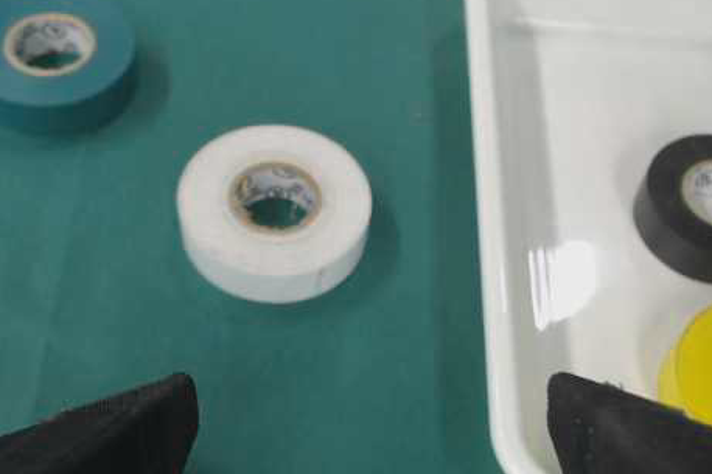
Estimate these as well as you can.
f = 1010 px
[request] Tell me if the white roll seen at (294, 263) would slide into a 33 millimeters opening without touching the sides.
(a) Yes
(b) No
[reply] b
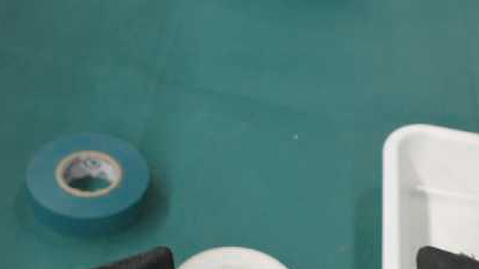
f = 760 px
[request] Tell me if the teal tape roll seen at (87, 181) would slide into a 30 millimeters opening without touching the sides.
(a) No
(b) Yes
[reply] a
